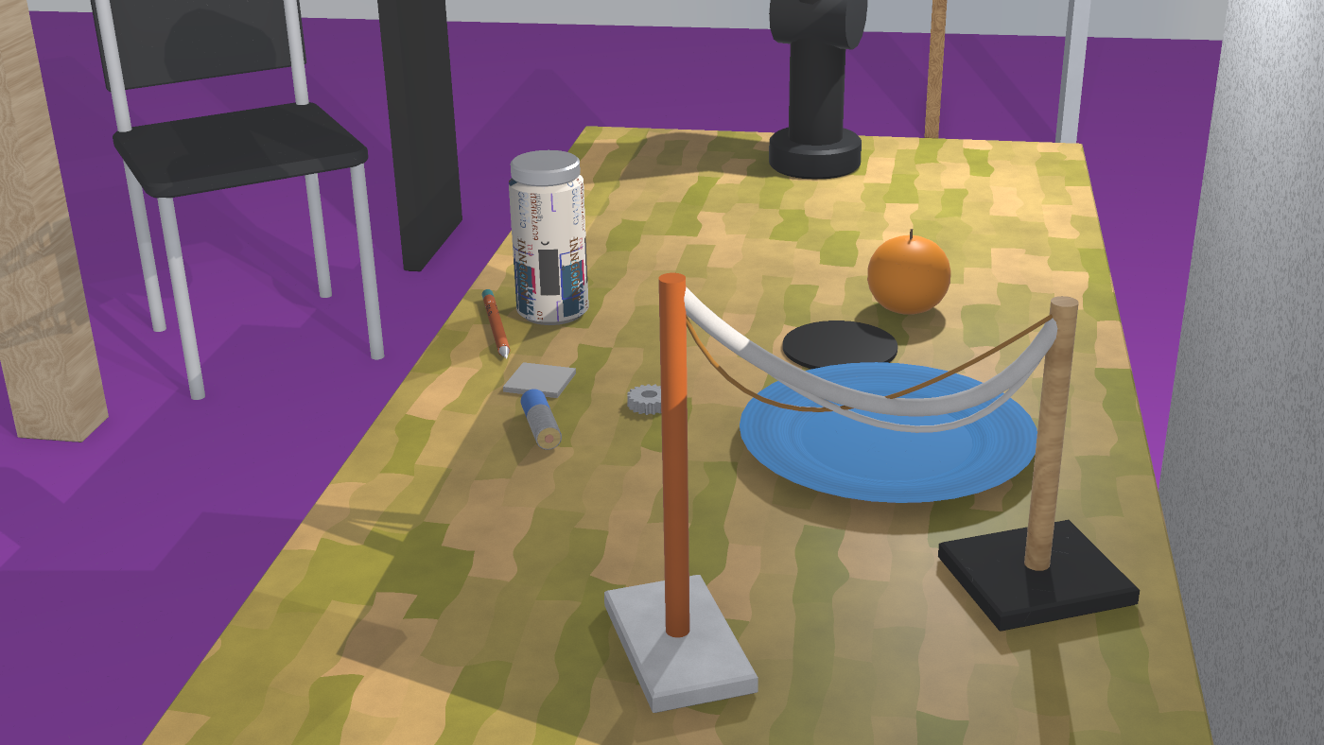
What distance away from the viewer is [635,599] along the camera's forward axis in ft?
3.391

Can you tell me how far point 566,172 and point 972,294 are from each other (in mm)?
418

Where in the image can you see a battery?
(541, 419)

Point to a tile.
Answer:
[540,379]

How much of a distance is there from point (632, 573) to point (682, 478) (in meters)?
0.166

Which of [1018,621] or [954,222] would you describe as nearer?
[1018,621]

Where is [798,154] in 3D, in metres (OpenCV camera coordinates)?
(0.159, -0.254, 1.816)

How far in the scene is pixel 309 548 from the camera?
112.5cm

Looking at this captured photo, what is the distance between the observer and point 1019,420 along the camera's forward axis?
1254mm

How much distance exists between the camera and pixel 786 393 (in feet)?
4.283

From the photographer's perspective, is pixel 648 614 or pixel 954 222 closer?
pixel 648 614

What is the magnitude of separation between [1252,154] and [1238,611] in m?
0.479

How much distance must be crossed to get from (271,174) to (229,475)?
0.600m

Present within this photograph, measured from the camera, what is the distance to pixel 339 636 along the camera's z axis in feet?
3.371

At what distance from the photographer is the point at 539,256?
143.2 cm

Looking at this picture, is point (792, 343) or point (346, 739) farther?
point (792, 343)

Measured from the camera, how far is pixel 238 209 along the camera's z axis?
4.162m

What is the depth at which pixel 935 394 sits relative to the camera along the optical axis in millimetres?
1306

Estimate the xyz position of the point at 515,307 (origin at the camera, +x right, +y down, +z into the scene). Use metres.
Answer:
(-0.141, -0.063, 1.507)
